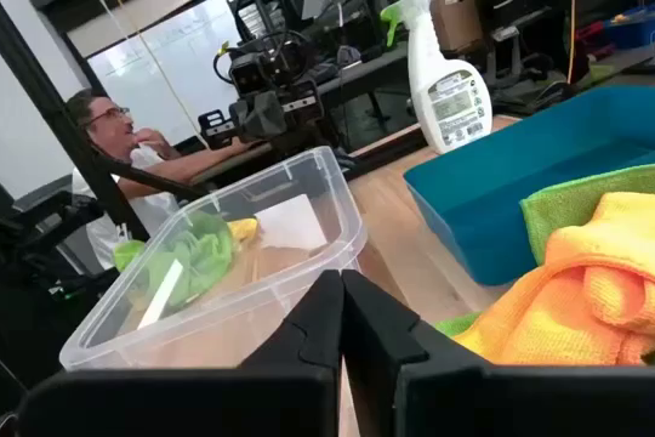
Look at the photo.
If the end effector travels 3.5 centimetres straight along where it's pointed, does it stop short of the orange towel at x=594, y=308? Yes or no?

Yes.

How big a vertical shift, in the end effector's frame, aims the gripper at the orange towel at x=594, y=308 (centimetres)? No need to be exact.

It's 6 centimetres down.

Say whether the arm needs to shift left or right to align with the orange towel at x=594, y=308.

Easy: right.

